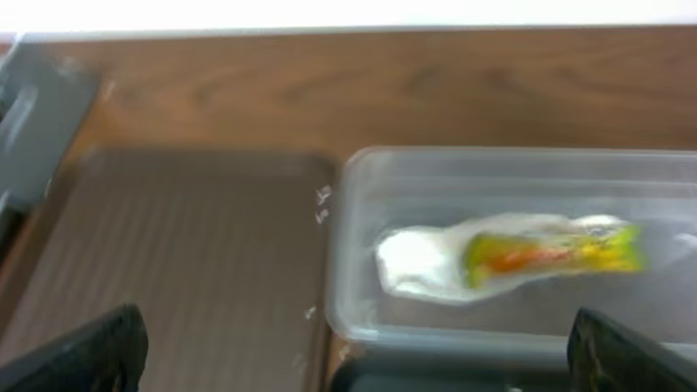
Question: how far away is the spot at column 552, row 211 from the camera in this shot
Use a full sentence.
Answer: In this image, the depth of the spot at column 552, row 211 is roughly 0.37 metres.

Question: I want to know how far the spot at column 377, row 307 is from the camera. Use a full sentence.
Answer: Along the camera's viewing axis, the spot at column 377, row 307 is 0.36 metres out.

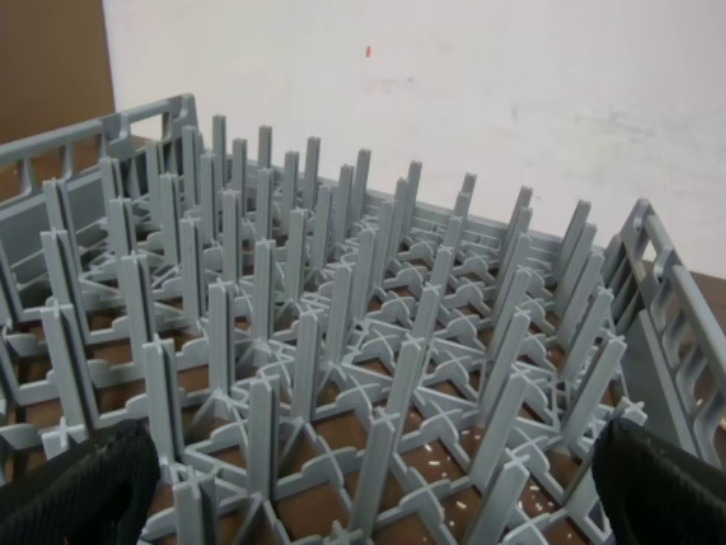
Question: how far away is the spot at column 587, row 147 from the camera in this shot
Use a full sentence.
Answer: In this image, the depth of the spot at column 587, row 147 is roughly 0.56 metres.

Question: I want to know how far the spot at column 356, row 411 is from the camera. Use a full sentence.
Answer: Along the camera's viewing axis, the spot at column 356, row 411 is 0.31 metres out.

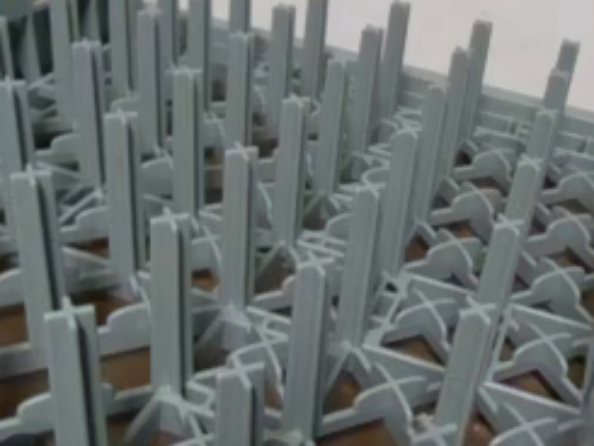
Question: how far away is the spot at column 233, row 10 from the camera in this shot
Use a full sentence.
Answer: In this image, the depth of the spot at column 233, row 10 is roughly 0.54 metres.

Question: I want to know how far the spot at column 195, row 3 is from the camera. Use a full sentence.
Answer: Along the camera's viewing axis, the spot at column 195, row 3 is 0.53 metres out.

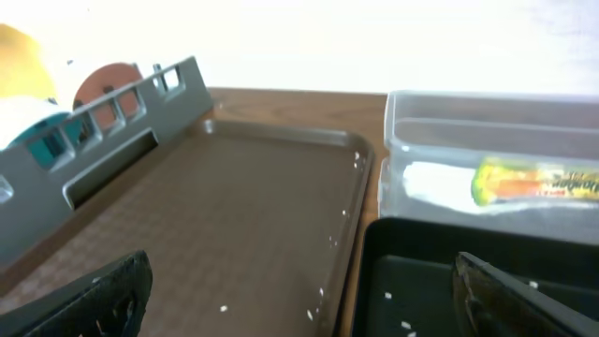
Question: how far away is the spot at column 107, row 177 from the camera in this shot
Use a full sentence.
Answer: In this image, the depth of the spot at column 107, row 177 is roughly 0.40 metres.

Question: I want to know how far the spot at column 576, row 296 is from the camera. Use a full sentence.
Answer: Along the camera's viewing axis, the spot at column 576, row 296 is 0.23 metres out.

